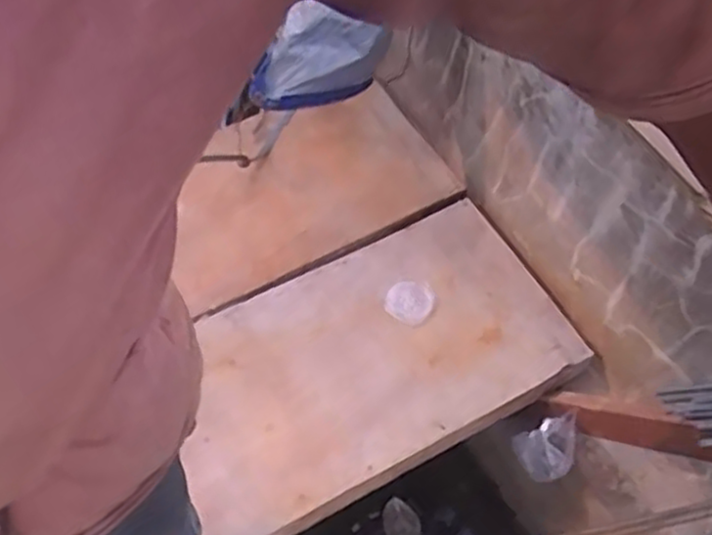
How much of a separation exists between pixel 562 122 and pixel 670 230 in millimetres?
234

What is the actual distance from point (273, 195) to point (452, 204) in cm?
34.8

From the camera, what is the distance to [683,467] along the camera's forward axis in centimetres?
122.9

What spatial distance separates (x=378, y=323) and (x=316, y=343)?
124 millimetres

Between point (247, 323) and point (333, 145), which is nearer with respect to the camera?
point (247, 323)

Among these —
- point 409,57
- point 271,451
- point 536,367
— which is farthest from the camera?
point 409,57

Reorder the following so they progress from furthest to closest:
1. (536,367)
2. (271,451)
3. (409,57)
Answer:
1. (409,57)
2. (536,367)
3. (271,451)

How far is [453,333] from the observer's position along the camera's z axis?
4.435ft

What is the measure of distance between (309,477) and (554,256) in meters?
0.57

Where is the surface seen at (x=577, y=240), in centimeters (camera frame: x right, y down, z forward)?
(37.0, -4.6, 126.8)

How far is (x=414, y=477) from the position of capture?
1772 millimetres

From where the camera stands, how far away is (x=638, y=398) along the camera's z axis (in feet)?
4.21

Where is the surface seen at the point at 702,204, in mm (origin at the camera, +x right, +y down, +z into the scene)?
(463, -84, 1020)

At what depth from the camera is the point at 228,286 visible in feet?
4.39

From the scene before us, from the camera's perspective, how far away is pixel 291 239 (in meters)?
1.39

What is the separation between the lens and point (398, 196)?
1.46m

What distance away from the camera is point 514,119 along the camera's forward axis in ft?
4.23

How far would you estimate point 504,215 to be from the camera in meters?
1.41

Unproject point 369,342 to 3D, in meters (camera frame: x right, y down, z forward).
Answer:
(0.023, 0.129, 1.294)

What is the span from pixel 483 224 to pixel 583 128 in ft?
1.12

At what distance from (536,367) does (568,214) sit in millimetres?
274

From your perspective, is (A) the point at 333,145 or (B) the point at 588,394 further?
(A) the point at 333,145

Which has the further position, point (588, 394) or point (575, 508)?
point (575, 508)
